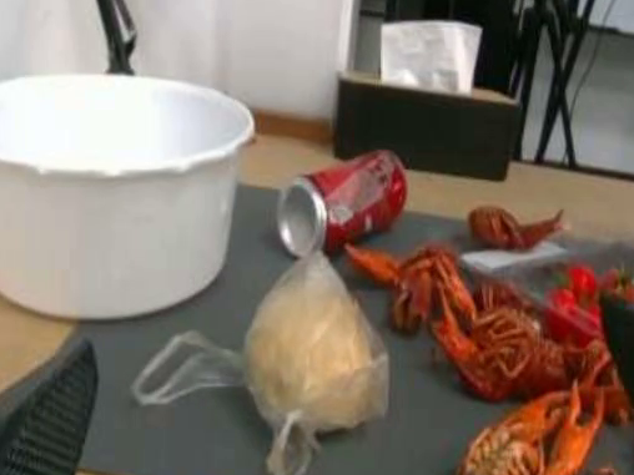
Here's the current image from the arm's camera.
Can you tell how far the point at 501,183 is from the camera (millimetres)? 791mm
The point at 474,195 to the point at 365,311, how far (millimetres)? 318mm
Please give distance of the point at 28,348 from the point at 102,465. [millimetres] 113mm
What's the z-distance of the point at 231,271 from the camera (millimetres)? 498mm
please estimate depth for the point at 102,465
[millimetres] 303mm
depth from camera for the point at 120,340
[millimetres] 396mm
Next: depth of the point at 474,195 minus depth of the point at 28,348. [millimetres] 358mm
